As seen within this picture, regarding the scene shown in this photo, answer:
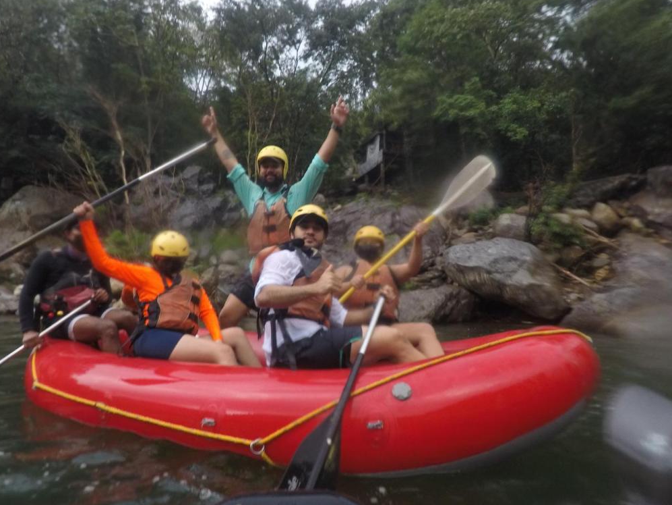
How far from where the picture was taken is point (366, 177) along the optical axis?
1905cm

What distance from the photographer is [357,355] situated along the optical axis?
290cm

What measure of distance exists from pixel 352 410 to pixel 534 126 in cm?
1215

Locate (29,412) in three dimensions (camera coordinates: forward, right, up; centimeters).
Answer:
(366, -219, -114)

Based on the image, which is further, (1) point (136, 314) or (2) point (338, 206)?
(2) point (338, 206)

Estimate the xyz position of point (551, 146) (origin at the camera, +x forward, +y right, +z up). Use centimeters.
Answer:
(1378, 547, 269)

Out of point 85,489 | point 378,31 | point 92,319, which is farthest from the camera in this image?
point 378,31

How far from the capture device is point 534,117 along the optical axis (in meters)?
13.0

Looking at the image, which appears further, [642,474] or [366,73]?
[366,73]

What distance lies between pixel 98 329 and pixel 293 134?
13214 mm

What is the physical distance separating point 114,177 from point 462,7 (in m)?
11.1

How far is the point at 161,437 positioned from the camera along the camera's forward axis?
10.1ft

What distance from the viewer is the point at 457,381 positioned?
267 centimetres

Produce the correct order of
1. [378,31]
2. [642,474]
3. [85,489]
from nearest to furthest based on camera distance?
1. [642,474]
2. [85,489]
3. [378,31]

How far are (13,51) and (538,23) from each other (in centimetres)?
1559

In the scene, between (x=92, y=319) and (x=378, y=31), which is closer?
(x=92, y=319)

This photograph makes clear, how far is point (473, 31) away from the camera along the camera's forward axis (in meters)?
13.4

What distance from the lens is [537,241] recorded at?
10.5 m

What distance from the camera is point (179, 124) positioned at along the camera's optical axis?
50.6 ft

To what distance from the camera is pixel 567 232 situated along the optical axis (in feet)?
33.6

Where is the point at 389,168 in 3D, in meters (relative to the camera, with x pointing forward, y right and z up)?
(17.44, 1.75, 2.75)

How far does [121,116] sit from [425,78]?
8469 millimetres

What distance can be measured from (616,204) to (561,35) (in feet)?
13.2
